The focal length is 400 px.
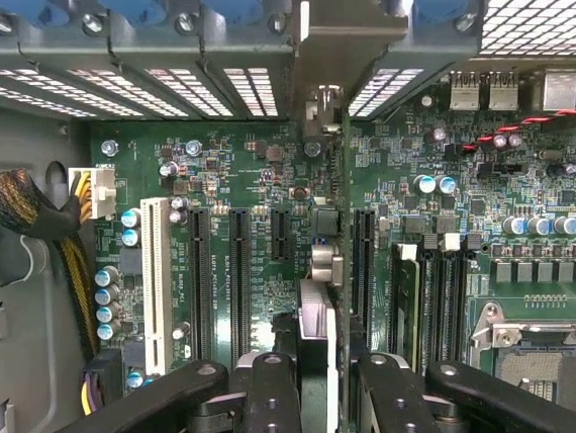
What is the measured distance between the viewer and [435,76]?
4.28 inches

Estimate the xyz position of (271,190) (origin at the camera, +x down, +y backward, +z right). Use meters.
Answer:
(-0.013, -0.197, -0.008)

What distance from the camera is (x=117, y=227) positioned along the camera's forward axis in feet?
0.65

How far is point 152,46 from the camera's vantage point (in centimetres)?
8.7

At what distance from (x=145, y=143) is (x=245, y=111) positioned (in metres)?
0.06

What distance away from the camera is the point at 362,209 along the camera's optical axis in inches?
7.62

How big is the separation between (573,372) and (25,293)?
0.859ft

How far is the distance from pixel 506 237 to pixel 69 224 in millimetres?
198

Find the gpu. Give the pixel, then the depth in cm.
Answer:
(314, 344), 11.9 cm

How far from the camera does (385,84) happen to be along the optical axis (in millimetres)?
116

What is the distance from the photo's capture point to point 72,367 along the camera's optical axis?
0.634 ft

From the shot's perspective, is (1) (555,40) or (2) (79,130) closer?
(1) (555,40)

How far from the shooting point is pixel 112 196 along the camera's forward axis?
0.19 m

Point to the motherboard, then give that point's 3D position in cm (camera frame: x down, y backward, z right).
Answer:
[265,165], at (-2.5, -19.6, -1.1)

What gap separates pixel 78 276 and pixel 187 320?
0.182 feet

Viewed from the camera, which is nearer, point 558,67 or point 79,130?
point 558,67

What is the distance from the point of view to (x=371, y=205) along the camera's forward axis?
0.20 m

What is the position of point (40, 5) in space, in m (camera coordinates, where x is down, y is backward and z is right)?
(-0.042, -0.078, -0.049)
